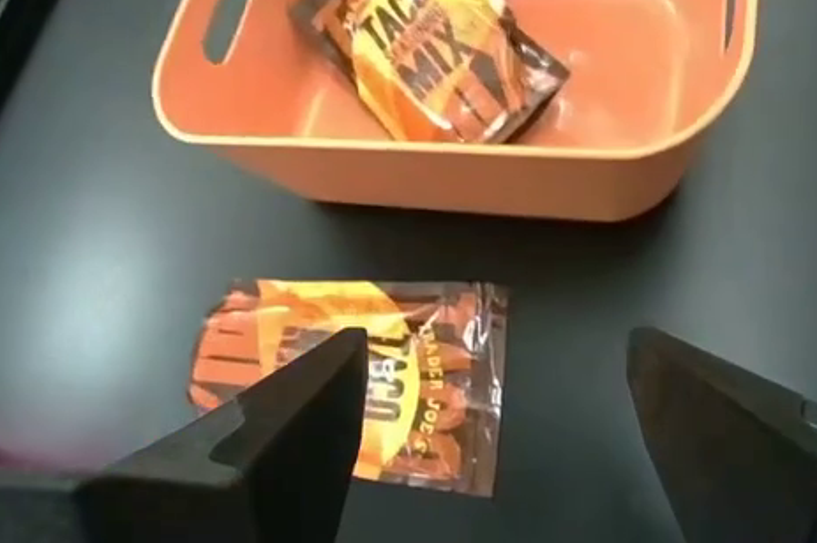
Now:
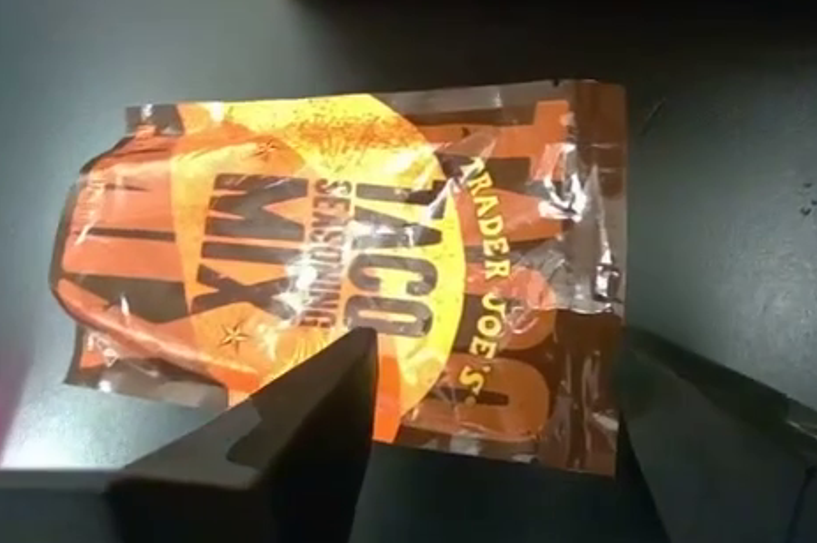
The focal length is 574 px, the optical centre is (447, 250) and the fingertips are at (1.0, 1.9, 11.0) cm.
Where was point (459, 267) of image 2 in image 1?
[416, 383]
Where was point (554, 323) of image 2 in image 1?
[465, 416]
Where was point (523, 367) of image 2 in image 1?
[448, 439]
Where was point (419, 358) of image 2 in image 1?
[392, 433]
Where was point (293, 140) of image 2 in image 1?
[325, 306]
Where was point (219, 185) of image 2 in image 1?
[285, 333]
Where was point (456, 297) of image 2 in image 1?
[413, 399]
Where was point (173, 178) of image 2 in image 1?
[258, 327]
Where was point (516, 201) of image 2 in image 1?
[447, 348]
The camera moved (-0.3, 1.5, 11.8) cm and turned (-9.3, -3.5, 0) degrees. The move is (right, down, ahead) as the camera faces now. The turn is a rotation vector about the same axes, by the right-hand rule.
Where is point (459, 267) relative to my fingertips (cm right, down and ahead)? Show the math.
Match in image 1: (416, 383)
Lens distortion: small, but the shift is too small to rely on once the turn is undone
Depth by eye ≈ 10.2 cm
Right of the camera = (x − centre x) × depth ÷ focal length = (459 − 447) × 10.2 ÷ 574 = 0.2 cm
Down from the camera = (y − centre y) × depth ÷ focal length = (267 − 250) × 10.2 ÷ 574 = 0.3 cm
Offset = (right, down, depth) − fingertips = (0.2, 0.3, 10.2) − (1.0, 1.9, 11.0) = (-0.8, -1.6, -0.8) cm
If I closed now, would that point be between the fingertips? maybe
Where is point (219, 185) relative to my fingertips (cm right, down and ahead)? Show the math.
Match in image 1: (285, 333)
Lens distortion: small
Without the rotation = (285, 333) rotated by (9.3, 3.5, 0) degrees = (324, 239)
Parallax in x = 324 − 219 = 105 px
Pixels from centre = 324 − 447 = -123 px
Depth = (focal length × move right − pixels from centre × move ahead) ÷ parallax = (574 × (-0.3) − (-123) × 11.8) ÷ 105 = (-172.2 − (-1451.4)) ÷ 105 = 1279.2 ÷ 105 = 12.2 cm
Right of the camera = (x − centre x) × depth ÷ focal length = (219 − 447) × 12.2 ÷ 574 = -4.8 cm
Down from the camera = (y − centre y) × depth ÷ focal length = (185 − 250) × 12.2 ÷ 574 = -1.4 cm
Offset = (right, down, depth) − fingertips = (-4.8, -1.4, 12.2) − (1.0, 1.9, 11.0) = (-5.8, -3.3, 1.2) cm
If I closed now, would that point be between the fingertips? no
